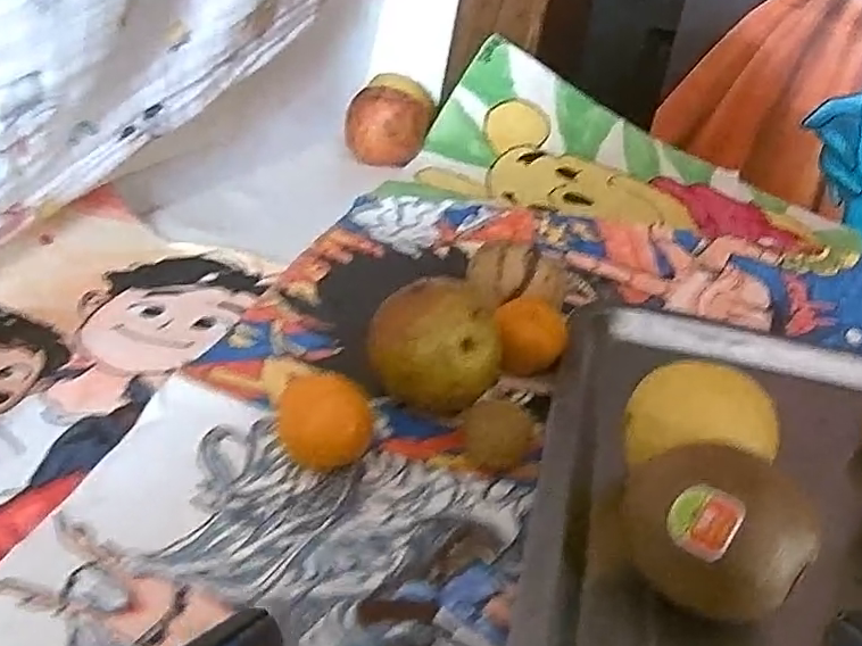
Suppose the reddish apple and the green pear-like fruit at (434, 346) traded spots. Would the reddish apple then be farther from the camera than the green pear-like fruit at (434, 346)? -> No
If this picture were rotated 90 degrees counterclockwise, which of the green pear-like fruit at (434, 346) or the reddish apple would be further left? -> The reddish apple
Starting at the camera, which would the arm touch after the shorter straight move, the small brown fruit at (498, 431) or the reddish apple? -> The small brown fruit
